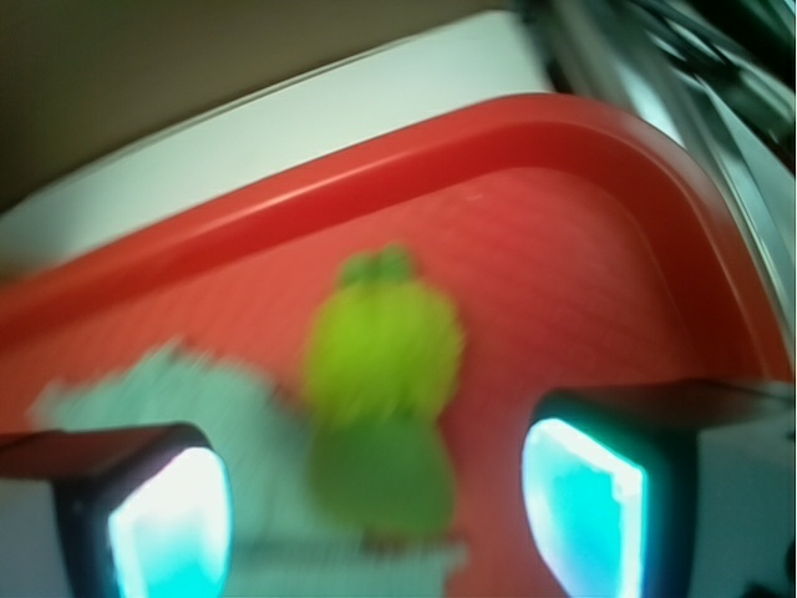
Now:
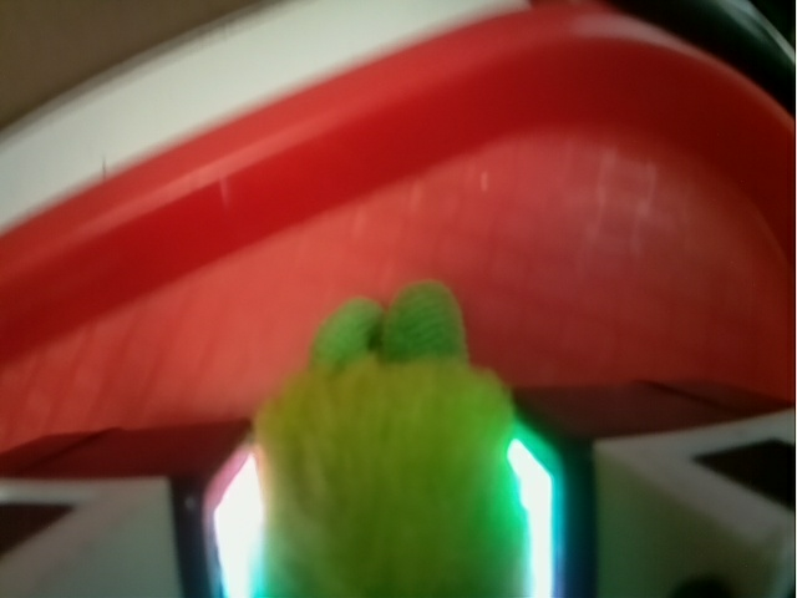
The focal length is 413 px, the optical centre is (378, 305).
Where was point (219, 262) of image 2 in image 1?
[313, 227]
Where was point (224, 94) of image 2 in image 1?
[318, 118]
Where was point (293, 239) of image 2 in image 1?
[356, 218]
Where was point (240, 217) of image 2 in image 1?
[329, 203]
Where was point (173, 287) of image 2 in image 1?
[285, 239]
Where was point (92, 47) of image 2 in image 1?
[231, 75]
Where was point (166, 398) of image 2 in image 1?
[279, 300]
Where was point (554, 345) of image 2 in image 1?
[497, 293]
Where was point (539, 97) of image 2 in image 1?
[510, 146]
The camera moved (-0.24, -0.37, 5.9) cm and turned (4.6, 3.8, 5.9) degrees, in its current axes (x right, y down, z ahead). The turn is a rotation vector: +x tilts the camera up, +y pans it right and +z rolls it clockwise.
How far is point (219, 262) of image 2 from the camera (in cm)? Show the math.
Same point in image 1: (313, 227)
Lens distortion: small
Without the rotation = (313, 227) rotated by (-4.6, -3.8, -5.9) degrees = (279, 269)
Parallax in x = 279 - 219 = 60 px
Pixels from centre = 279 - 378 = -99 px
Depth = (focal length * move right - pixels from centre * move ahead) / parallax = (413 * (-0.24) - (-99) * 5.9) / 60 = (-99.12 - (-584.1)) / 60 = 484.98 / 60 = 8.1 cm
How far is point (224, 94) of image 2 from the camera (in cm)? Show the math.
Same point in image 1: (318, 118)
Lens distortion: small
Without the rotation = (318, 118) rotated by (-4.6, -3.8, -5.9) degrees = (275, 163)
Parallax in y = 163 - 94 = 69 px
Pixels from centre = 163 - 305 = -142 px
Depth = (focal length * move down - pixels from centre * move ahead) / parallax = (413 * (-0.37) - (-142) * 5.9) / 69 = (-152.81 - (-837.8)) / 69 = 684.99 / 69 = 9.9 cm
